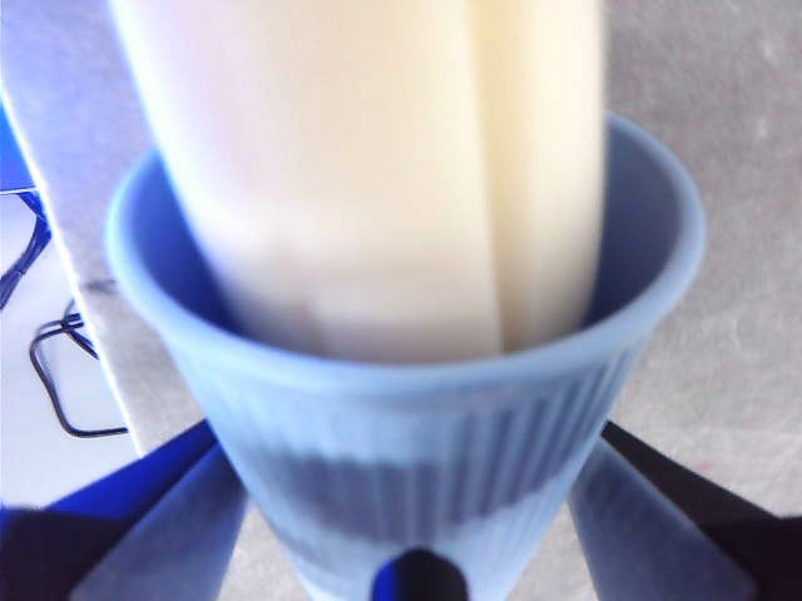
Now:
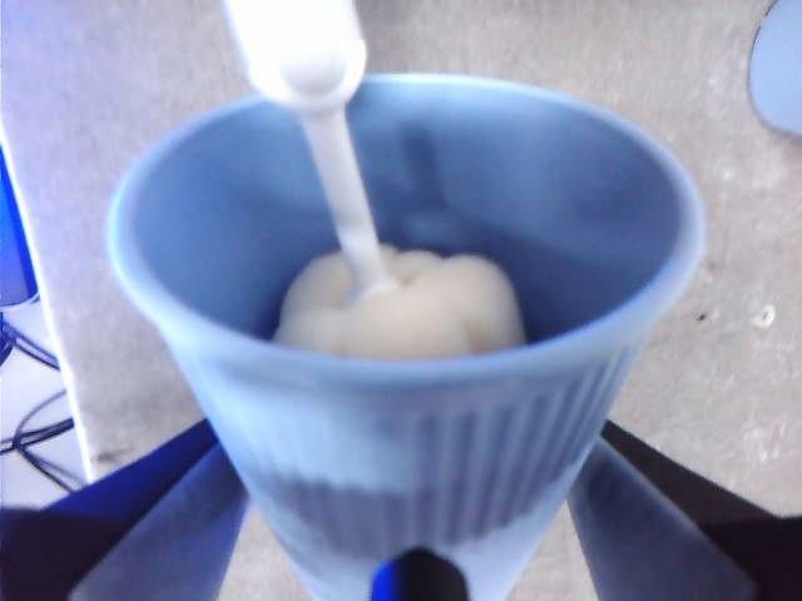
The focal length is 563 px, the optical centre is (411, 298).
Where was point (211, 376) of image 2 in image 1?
on the gripper
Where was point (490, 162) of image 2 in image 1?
out of view
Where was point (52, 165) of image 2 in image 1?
out of view
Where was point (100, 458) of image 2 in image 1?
[86, 292]
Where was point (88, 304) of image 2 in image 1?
[49, 91]
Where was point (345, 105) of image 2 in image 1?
out of view
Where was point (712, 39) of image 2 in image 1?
out of view
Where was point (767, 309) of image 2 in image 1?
out of view
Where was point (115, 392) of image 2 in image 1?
[95, 211]
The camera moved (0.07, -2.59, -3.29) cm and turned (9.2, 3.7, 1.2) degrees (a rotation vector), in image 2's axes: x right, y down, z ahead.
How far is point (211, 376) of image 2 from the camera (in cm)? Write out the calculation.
Match in image 1: it moves with the camera, so can't triangulate
Estimated depth ≈ 6.1 cm
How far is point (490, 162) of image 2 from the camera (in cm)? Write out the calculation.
Match in image 1: out of view, so can't triangulate
Estimated depth ≈ 10.9 cm
